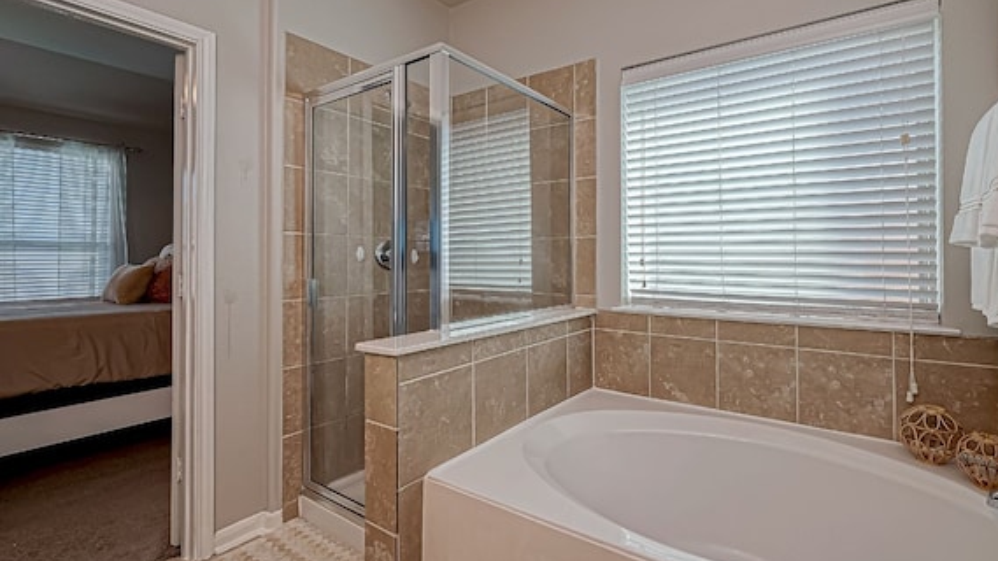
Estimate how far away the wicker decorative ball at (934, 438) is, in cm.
140.6
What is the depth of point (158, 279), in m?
3.620
